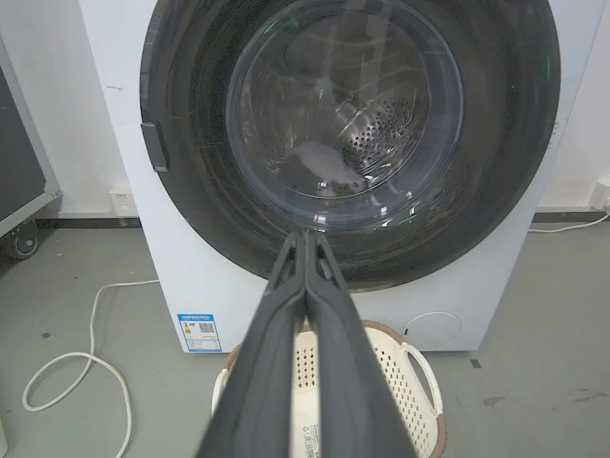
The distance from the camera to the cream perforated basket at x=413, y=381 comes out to 47.4cm.
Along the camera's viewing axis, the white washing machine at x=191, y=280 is 54.0cm out.
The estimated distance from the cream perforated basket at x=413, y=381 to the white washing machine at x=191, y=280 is 39.6cm.
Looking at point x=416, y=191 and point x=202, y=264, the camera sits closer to point x=416, y=191.
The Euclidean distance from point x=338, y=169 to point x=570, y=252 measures 91.6cm.
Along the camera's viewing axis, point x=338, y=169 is 46.5cm out.
